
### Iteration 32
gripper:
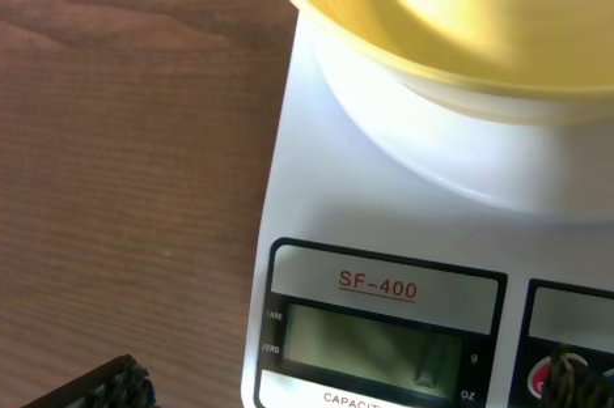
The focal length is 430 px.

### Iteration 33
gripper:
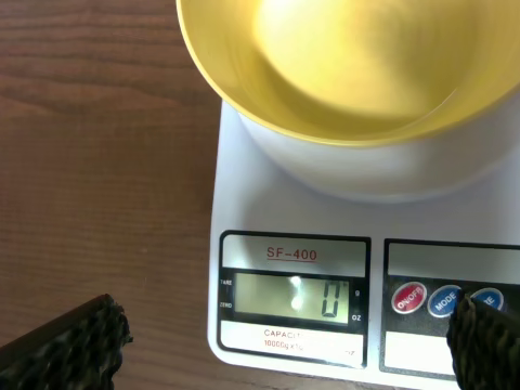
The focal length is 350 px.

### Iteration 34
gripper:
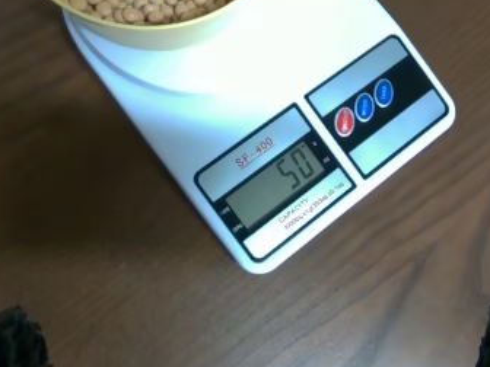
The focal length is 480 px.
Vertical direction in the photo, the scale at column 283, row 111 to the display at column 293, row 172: down.
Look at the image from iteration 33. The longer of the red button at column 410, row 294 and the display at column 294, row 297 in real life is the display.
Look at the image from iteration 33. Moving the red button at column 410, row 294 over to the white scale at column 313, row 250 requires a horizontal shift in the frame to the left.
